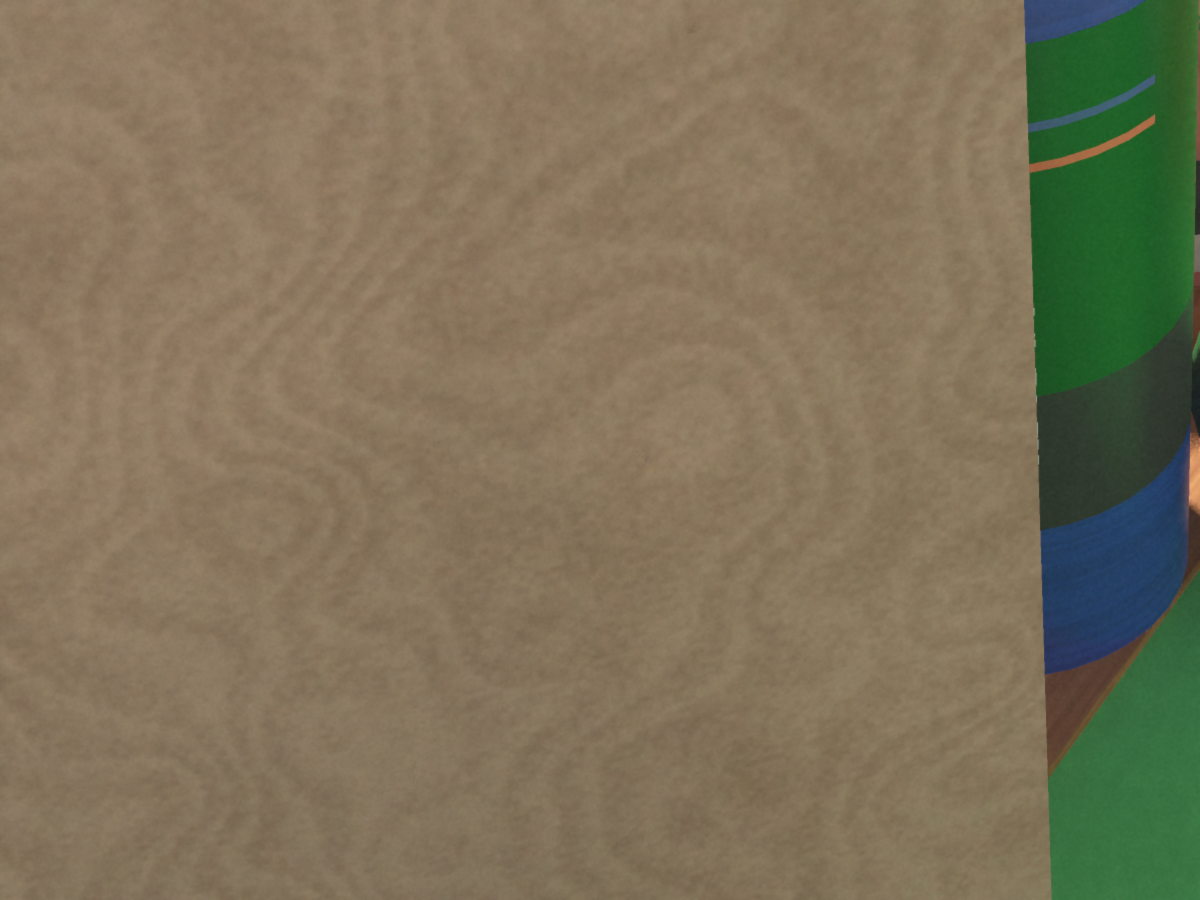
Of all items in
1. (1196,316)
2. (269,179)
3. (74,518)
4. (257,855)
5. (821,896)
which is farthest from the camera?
(1196,316)

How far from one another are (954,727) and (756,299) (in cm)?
8.2

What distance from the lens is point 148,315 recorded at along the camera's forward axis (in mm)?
288

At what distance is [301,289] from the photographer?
29.1 cm

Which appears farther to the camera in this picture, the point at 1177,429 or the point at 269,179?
the point at 1177,429

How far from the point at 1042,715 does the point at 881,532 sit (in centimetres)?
4.6

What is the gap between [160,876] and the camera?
0.342 meters

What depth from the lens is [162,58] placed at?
0.270 m

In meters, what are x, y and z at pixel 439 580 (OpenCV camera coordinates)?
(-0.019, 0.016, 0.322)

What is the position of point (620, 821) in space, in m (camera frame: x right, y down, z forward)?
(0.003, 0.049, 0.357)

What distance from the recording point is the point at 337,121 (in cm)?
27.9

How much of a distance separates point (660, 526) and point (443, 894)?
65 mm

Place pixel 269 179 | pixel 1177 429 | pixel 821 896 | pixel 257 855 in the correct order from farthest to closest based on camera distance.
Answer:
pixel 1177 429 > pixel 821 896 > pixel 257 855 > pixel 269 179

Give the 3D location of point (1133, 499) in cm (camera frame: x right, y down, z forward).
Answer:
(10.2, 1.0, 52.1)

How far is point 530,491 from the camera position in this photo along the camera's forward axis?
1.041ft

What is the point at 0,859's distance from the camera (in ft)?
1.095

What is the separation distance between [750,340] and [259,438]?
0.057m

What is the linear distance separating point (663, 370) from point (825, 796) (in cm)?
8.1

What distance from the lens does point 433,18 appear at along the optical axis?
27.4 cm

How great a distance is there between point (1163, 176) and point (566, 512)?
0.641ft

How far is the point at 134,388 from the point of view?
294mm

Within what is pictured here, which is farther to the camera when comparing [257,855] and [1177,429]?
[1177,429]

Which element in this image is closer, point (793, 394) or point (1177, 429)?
point (793, 394)
